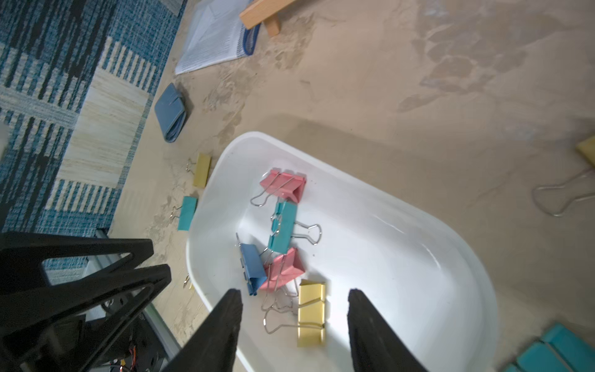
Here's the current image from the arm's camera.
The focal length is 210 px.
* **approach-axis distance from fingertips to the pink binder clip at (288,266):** 0.096 m
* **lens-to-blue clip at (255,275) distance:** 0.224 m
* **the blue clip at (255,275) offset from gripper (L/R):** Left by 0.042 m
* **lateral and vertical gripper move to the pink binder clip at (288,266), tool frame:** Left by 0.007 m and down by 0.081 m
